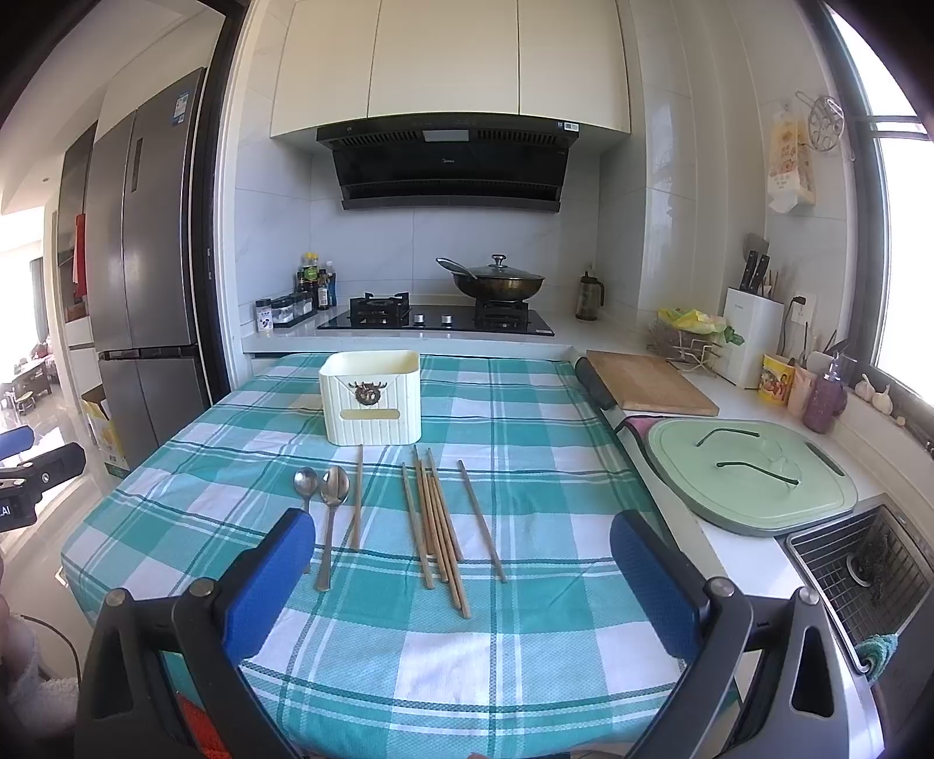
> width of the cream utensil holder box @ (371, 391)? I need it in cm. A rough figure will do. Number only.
16
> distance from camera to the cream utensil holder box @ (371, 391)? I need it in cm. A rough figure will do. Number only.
54
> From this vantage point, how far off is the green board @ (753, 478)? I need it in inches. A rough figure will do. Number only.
14
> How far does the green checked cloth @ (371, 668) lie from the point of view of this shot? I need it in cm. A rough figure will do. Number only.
24
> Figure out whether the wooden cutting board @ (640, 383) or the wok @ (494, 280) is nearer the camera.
wooden cutting board
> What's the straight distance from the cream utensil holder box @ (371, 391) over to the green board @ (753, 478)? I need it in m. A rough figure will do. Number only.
0.58
